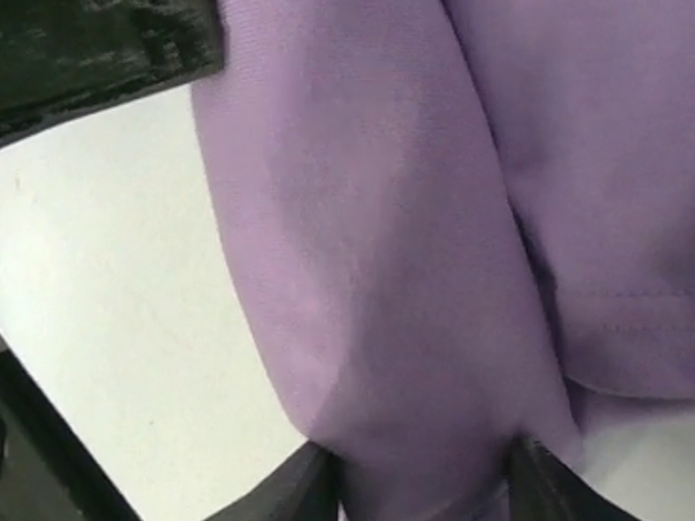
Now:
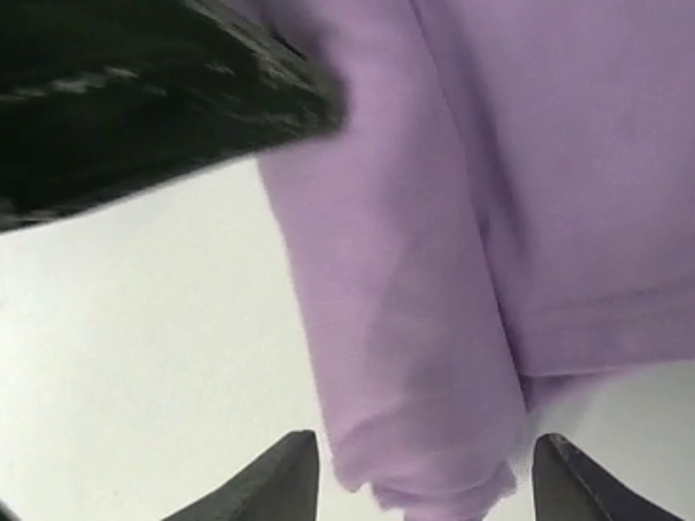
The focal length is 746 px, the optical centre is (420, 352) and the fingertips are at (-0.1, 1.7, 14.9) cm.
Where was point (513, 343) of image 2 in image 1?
[559, 334]
